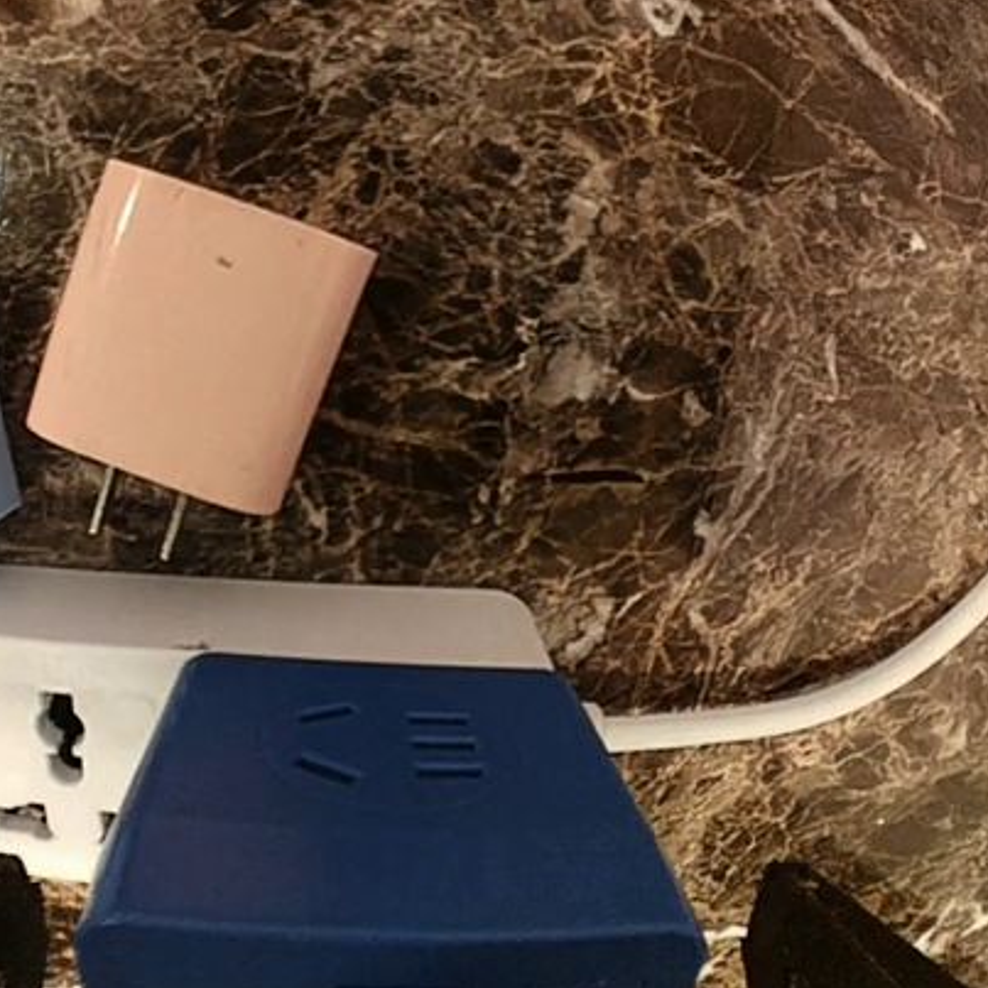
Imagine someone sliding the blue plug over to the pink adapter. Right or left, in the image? left
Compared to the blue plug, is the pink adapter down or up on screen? up
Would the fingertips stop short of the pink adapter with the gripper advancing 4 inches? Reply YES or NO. NO
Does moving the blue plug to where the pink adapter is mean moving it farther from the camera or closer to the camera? farther
